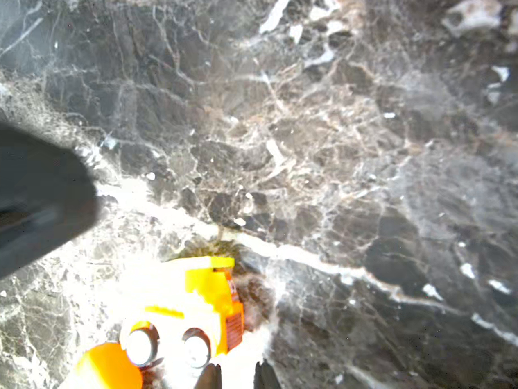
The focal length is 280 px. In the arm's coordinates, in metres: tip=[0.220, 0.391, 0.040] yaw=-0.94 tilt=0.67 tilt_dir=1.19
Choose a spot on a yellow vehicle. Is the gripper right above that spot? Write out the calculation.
Yellow vehicle: at (197, 299)
Spot straight below the gripper: (258, 347)
Gap right in the image ≈ -0.015 m
Gap up in the image ≈ 0.022 m
Image right, in the arm's axes = (cos(yaw), sin(yaw)) = (cos(-0.94), sin(-0.94)) = (0.590, -0.808)
Image up, in the arm's axes = (-sin(yaw), cos(yaw)) = (0.808, 0.590)
Move = gap right × image right + gap up × image up = -0.015 × (0.590, -0.808) + 0.022 × (0.808, 0.590) = (0.009, 0.025) m
Target = tip + move = (0.220, 0.391) + (0.009, 0.025) = (0.229, 0.416) m
Length of the move = √(0.009² + 0.025²) = 0.027 m
Lined up (within 0.02 m)? 0.027 ≥ 0.02, so no
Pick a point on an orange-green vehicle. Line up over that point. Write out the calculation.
Orange-green vehicle: at (104, 385)
Spot straight below the gripper: (258, 347)
Gap right in the image ≈ -0.065 m
Gap up in the image ≈ -0.017 m
Image right, in the arm's axes = (cos(yaw), sin(yaw)) = (cos(-0.94), sin(-0.94)) = (0.590, -0.808)
Image up, in the arm's axes = (-sin(yaw), cos(yaw)) = (0.808, 0.590)
Move = gap right × image right + gap up × image up = -0.065 × (0.590, -0.808) + (-0.017) × (0.808, 0.590) = (-0.052, 0.042) m
Target = tip + move = (0.220, 0.391) + (-0.052, 0.042) = (0.168, 0.433) m
Length of the move = √((-0.052)² + 0.042²) = 0.067 m
Lined up before the move (within 0.02 m)? 0.067 ≥ 0.02, so no
